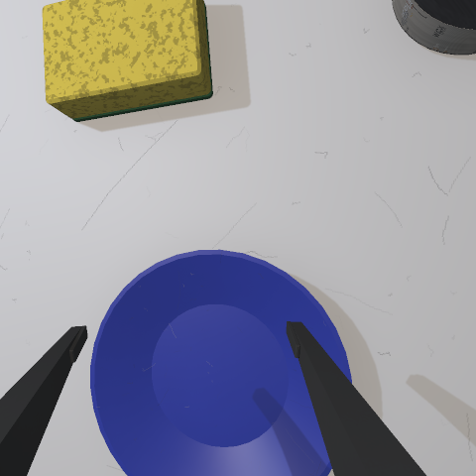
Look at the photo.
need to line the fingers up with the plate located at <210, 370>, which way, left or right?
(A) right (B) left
(A)

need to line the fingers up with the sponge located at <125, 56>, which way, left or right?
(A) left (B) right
(A)

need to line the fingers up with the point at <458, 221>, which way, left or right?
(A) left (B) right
(B)

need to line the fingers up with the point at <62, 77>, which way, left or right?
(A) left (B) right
(A)

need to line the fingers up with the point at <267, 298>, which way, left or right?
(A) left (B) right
(B)

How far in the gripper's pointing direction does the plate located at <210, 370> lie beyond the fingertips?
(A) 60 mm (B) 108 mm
(A)

